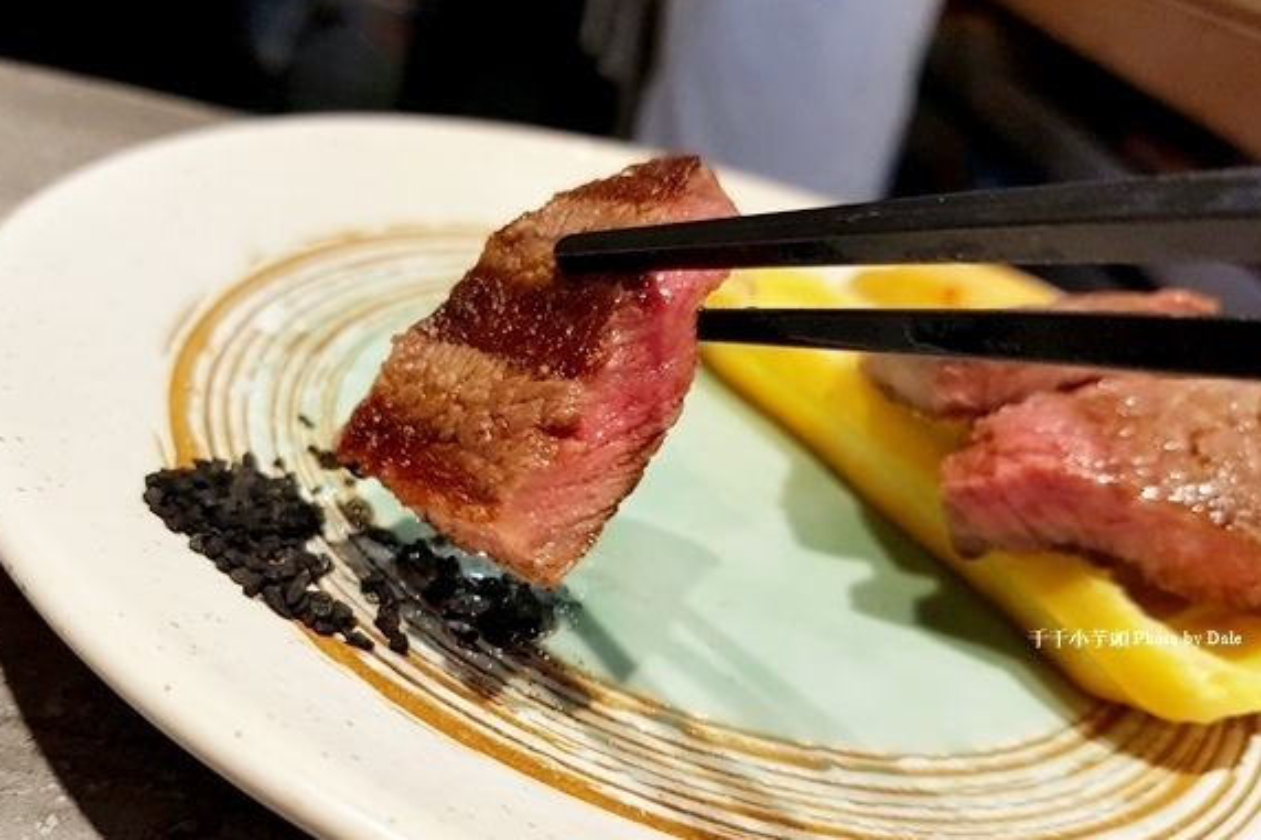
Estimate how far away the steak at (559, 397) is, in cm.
16.9
